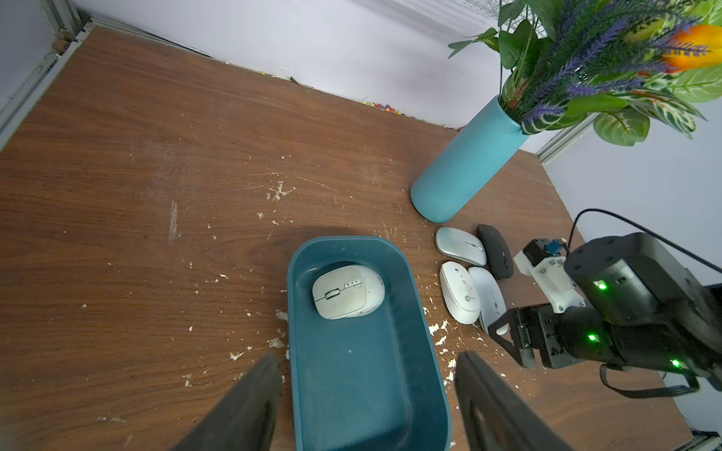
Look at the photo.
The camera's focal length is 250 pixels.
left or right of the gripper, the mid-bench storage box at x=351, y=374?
left
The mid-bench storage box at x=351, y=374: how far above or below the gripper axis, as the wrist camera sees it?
20.6 cm down
